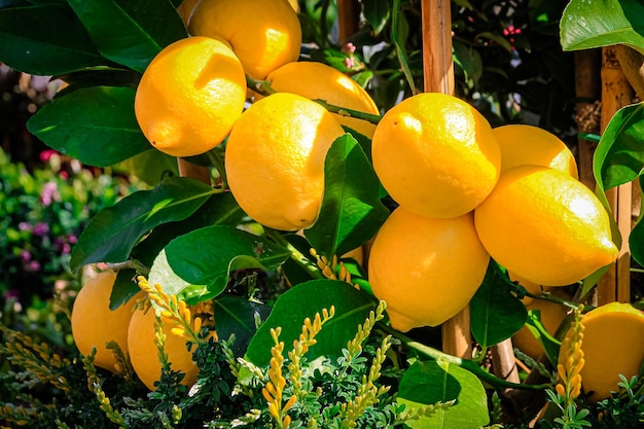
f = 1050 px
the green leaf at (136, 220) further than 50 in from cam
No.
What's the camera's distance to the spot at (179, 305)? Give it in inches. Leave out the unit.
22.8
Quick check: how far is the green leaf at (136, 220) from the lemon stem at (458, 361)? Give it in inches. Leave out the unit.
8.5
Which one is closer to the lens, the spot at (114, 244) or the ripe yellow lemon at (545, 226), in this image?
ripe yellow lemon at (545, 226)
